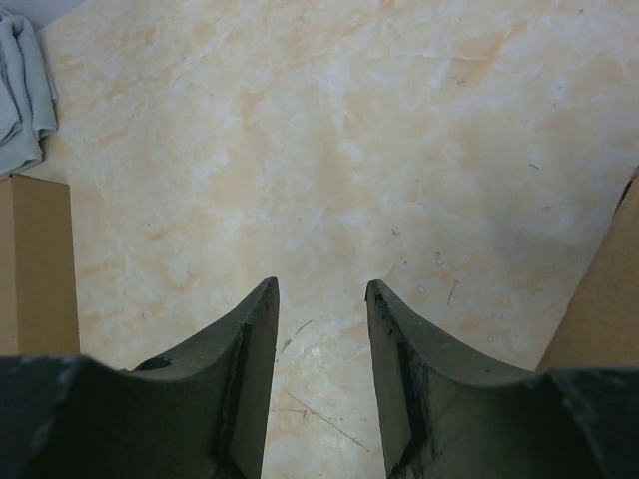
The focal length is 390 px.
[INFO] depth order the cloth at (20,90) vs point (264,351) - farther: the cloth at (20,90)
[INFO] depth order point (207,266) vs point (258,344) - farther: point (207,266)
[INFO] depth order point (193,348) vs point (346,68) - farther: point (346,68)
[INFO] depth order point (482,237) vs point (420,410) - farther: point (482,237)
